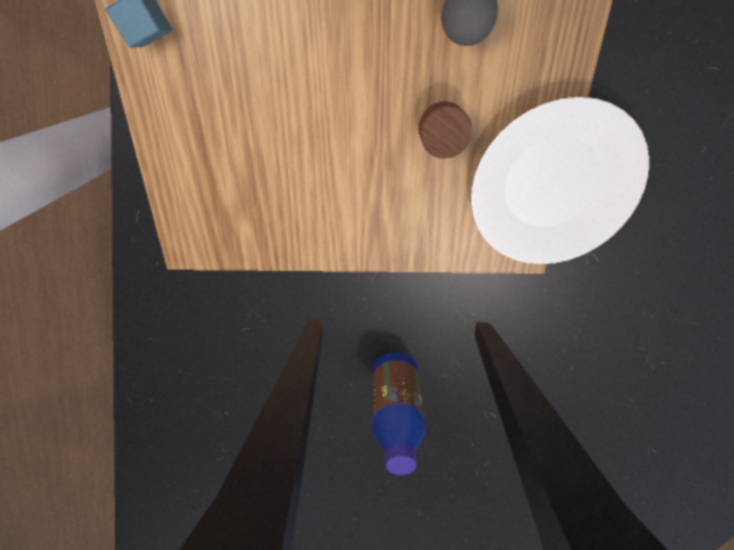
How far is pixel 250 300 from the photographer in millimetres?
495

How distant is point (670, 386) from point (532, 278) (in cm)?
26.4

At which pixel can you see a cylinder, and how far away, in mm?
(445, 129), 367 mm

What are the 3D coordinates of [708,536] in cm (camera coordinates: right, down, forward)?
(58.5, 44.8, 72.9)

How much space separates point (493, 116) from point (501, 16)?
0.078 meters

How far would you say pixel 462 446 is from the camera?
2.033ft

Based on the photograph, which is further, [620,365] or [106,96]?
[106,96]

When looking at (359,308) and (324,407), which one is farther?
(324,407)

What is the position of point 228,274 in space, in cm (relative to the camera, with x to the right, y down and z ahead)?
(-15.5, -0.1, 47.7)

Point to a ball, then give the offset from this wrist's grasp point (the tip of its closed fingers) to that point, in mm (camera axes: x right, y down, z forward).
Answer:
[469, 20], offset (66, -201, 194)

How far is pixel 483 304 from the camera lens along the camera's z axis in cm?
49.2

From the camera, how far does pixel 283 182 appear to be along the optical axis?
1.380 feet

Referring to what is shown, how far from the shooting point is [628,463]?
634mm

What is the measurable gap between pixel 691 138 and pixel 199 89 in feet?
1.479

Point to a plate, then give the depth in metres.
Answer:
(559, 181), 0.411 metres

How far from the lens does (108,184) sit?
1.157 metres

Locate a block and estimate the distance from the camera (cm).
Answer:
(139,22), 32.8 cm

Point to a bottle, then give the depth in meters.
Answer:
(397, 410), 0.452 meters

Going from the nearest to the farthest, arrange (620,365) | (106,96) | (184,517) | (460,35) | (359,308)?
1. (460,35)
2. (359,308)
3. (620,365)
4. (184,517)
5. (106,96)

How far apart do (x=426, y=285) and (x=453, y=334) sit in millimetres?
79

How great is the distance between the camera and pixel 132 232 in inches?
17.83

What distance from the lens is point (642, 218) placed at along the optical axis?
435 millimetres
